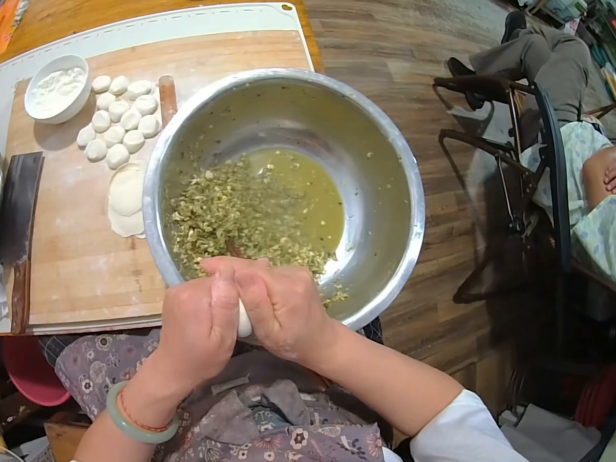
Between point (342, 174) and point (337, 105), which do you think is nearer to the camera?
point (337, 105)

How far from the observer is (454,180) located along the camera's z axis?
4.160 feet

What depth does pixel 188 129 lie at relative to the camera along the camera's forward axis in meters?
0.352

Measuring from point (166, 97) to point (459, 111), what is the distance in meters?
1.421

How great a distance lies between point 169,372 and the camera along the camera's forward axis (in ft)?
0.694

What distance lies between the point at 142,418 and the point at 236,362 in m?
0.209

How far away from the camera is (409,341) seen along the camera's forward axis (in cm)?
107.3

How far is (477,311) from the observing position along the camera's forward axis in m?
1.195

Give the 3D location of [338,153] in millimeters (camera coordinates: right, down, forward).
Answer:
(48, -119, 480)

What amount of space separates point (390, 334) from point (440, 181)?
2.150 feet

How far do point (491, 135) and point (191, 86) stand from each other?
150.3 centimetres

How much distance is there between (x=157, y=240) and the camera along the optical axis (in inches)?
12.49

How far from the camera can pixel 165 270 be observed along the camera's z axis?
12.28 inches

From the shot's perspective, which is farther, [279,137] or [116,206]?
[279,137]

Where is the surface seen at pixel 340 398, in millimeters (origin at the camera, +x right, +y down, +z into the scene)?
(44, 197, 336)

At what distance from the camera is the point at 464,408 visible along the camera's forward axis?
0.839 feet

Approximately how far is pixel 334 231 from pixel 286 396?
0.271 meters

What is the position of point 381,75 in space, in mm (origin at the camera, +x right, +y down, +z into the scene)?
(370, -743, 1365)

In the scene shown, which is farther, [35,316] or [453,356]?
[453,356]

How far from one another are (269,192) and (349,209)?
125 millimetres

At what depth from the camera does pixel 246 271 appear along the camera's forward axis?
0.733 ft
